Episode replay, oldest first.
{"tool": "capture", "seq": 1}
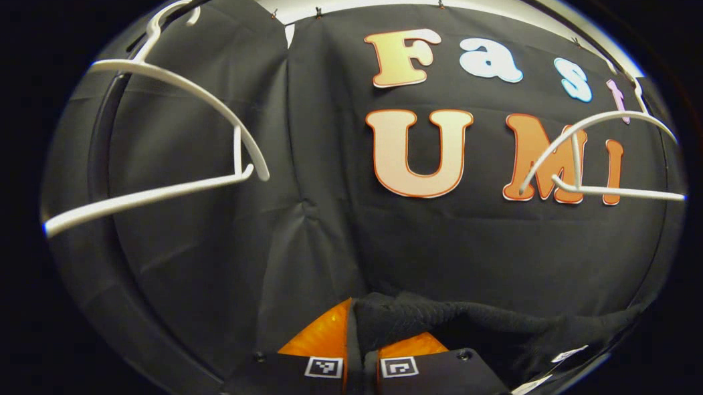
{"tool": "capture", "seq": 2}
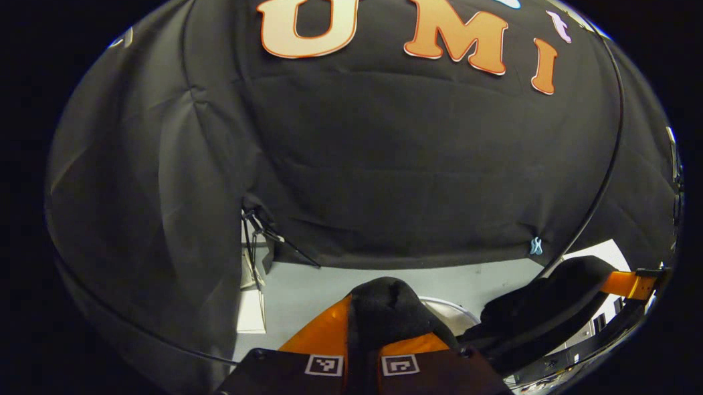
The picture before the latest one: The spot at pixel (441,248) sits twenty-six inches from the camera.
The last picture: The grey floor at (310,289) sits thirty-seven inches from the camera.
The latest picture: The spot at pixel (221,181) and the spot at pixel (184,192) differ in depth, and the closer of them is the spot at pixel (184,192).
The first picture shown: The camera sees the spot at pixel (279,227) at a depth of twenty-four inches.
